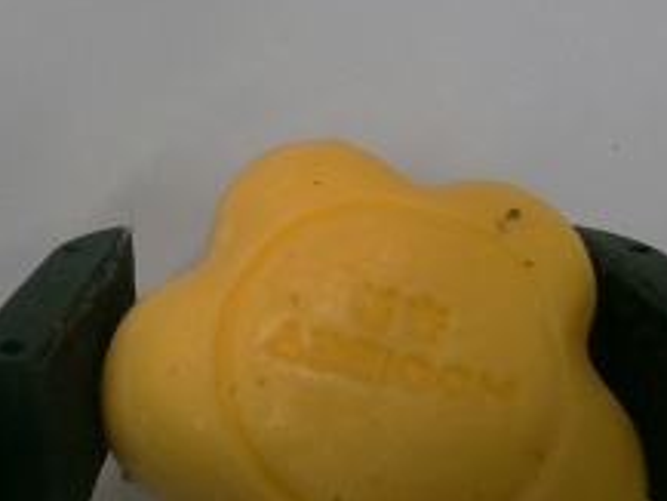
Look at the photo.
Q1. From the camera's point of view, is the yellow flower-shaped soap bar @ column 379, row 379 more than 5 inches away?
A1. No.

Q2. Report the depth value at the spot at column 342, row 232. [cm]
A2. Roughly 7.5 centimetres.

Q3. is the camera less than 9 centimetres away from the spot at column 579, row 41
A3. No.

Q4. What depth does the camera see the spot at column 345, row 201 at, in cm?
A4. Roughly 7.9 centimetres.

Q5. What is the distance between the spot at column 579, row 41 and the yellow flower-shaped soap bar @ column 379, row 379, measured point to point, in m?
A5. Roughly 0.108 metres.

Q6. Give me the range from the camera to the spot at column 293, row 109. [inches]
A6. Roughly 5.3 inches.

